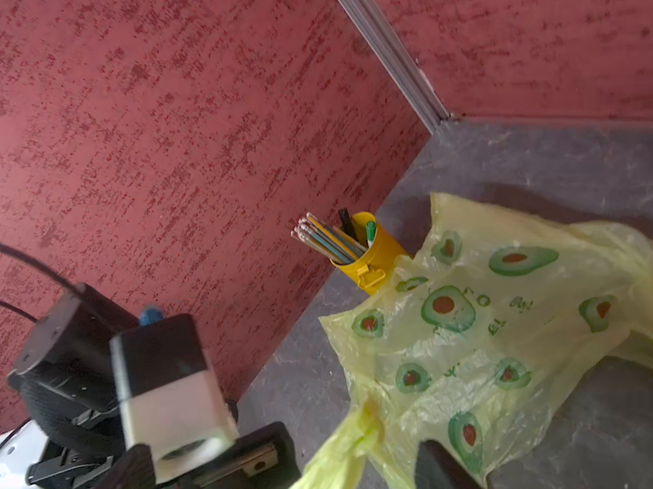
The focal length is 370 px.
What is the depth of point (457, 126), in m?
0.700
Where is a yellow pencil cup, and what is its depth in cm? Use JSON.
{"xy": [370, 271], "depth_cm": 54.4}
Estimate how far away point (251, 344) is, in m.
0.795
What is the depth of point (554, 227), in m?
0.413
